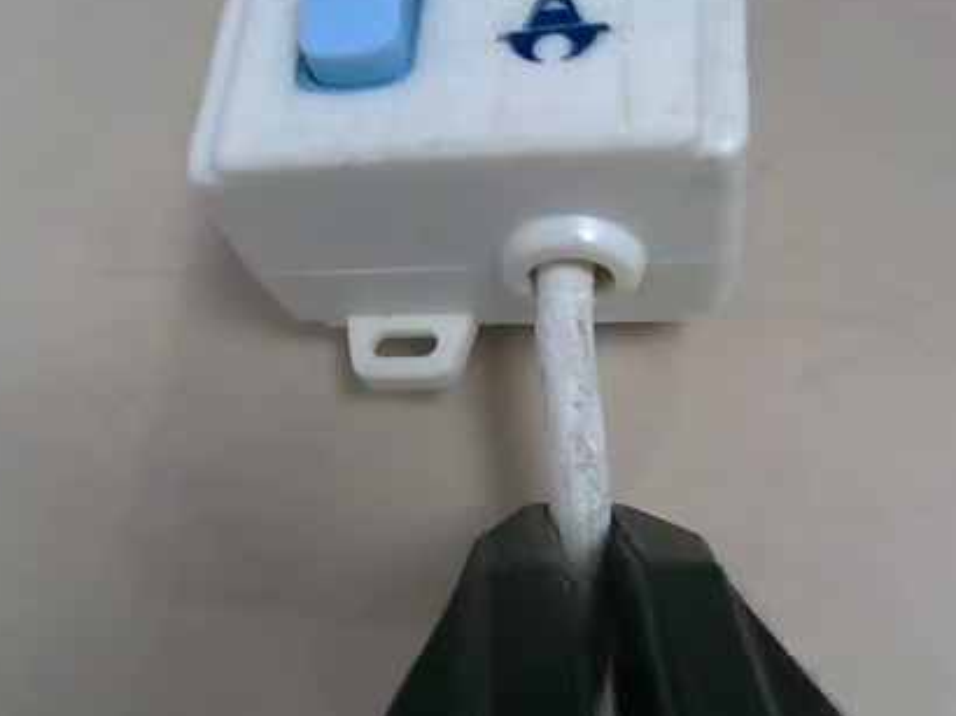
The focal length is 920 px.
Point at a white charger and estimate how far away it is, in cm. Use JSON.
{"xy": [455, 101], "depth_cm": 9.2}
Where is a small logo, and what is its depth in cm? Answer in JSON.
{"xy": [556, 15], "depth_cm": 9.4}
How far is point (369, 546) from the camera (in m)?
0.116
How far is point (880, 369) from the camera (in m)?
0.113
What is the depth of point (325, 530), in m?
0.118
